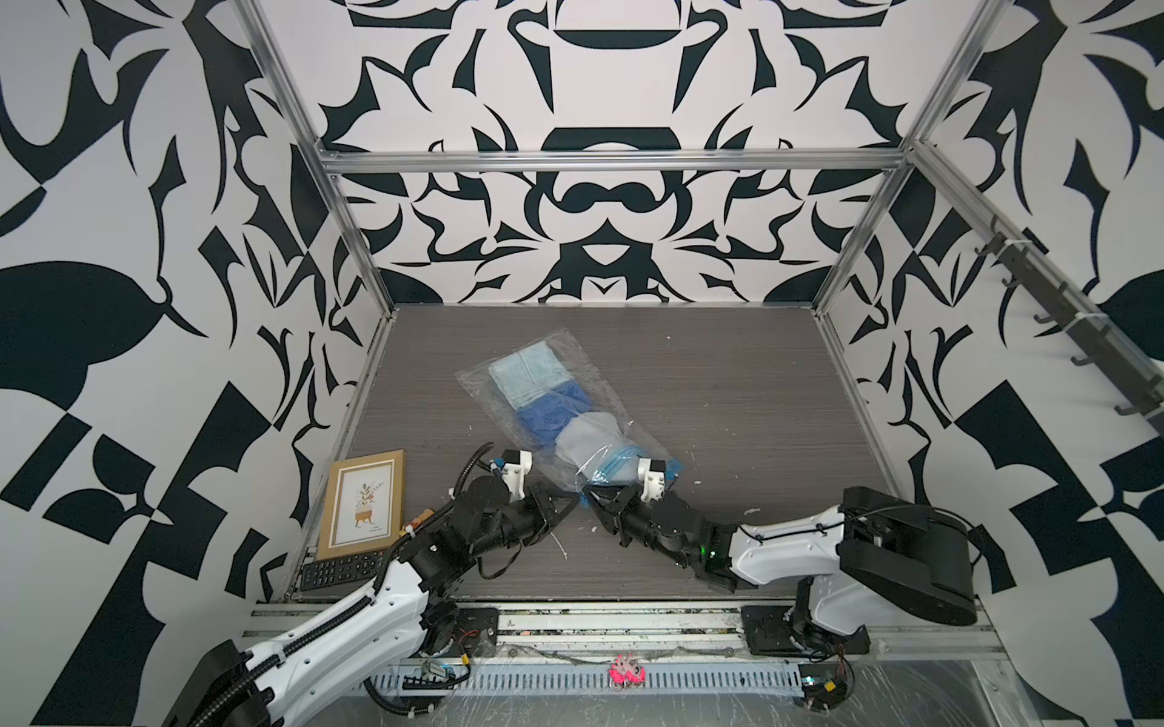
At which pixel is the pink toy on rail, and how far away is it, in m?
(622, 670), 0.712 m
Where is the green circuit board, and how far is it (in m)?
(824, 686), 0.716 m
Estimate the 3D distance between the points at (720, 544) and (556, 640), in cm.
32.7
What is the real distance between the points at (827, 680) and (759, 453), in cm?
39.1
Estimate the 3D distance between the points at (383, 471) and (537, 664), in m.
0.460
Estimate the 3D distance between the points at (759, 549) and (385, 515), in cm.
66.3
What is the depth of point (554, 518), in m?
0.709
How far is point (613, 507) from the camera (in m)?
0.706
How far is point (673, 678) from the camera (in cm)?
72.1
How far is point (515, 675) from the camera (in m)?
0.722
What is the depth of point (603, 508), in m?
0.741
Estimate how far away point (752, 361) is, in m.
1.122
